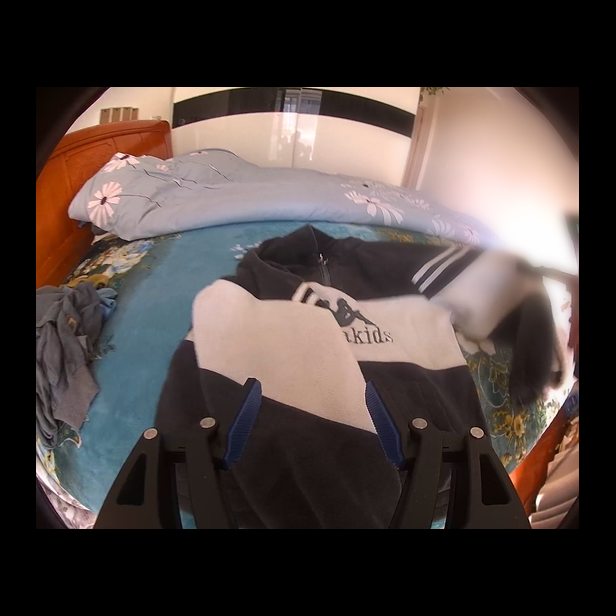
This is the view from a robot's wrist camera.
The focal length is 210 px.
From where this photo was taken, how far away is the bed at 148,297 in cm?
31.0 centimeters

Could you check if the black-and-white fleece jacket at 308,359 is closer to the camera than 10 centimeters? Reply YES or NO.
NO

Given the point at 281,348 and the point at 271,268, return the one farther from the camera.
The point at 271,268

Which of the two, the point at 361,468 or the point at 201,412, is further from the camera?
The point at 201,412

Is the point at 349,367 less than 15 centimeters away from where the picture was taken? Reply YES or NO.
NO

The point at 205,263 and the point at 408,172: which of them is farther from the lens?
The point at 408,172

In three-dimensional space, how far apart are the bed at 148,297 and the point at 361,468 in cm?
42.6 centimeters

